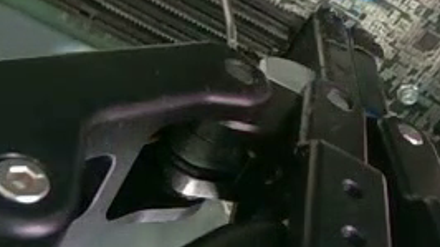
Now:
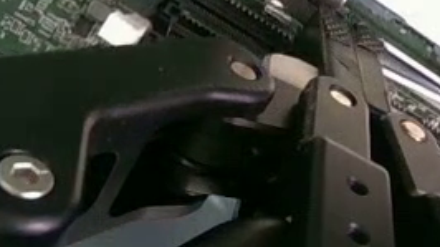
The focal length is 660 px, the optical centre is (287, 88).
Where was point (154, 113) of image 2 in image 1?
on the gripper
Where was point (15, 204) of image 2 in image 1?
on the gripper
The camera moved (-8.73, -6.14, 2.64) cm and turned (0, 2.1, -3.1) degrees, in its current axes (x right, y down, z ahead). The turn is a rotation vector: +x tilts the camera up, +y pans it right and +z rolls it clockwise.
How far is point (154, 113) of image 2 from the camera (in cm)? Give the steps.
Match in image 1: it moves with the camera, so can't triangulate
Depth by eye: about 9.3 cm
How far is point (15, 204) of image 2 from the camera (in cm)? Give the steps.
Match in image 1: it moves with the camera, so can't triangulate
Depth by eye: about 6.7 cm
